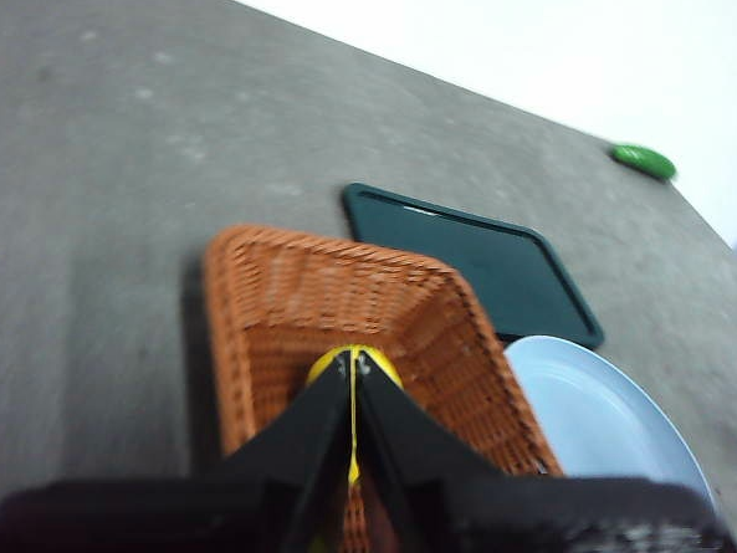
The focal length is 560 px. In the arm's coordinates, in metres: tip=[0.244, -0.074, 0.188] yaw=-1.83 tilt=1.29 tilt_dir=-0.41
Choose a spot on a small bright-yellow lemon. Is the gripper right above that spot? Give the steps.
Small bright-yellow lemon: pixel (353, 363)
Where the gripper would land: below the picture
Gap right in the picture ≈ -0.003 m
Gap up in the picture ≈ -0.002 m
Picture right, in the arm's axes = (cos(yaw), sin(yaw)) = (cos(-1.83), sin(-1.83)) = (-0.256, -0.967)
Picture up, in the arm's axes = (-sin(yaw), cos(yaw)) = (0.967, -0.256)
Move = gap right × picture right + gap up × picture up = -0.003 × (-0.256, -0.967) + (-0.002) × (0.967, -0.256) = (-0.001, 0.003) m
New position = tip + move = (0.244, -0.074) + (-0.001, 0.003) = (0.243, -0.071) m
Distance to move = √((-0.001)² + 0.003²) = 0.003 m
Lined up (within 0.02 m)? 0.003 < 0.02, so yes
